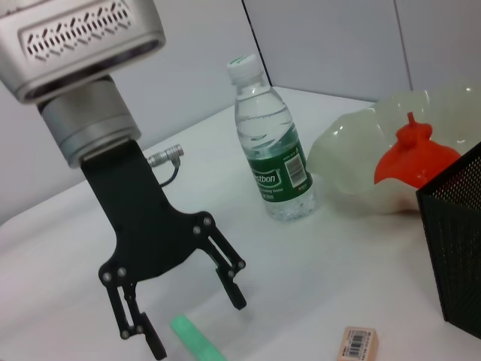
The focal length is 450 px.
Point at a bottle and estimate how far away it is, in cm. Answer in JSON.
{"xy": [271, 147], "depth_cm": 45.2}
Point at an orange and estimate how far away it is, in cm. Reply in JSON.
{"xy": [414, 154], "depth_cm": 41.2}
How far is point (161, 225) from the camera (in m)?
0.31
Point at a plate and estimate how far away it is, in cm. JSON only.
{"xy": [353, 151], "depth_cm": 53.1}
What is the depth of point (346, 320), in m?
0.35
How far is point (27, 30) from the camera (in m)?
0.23
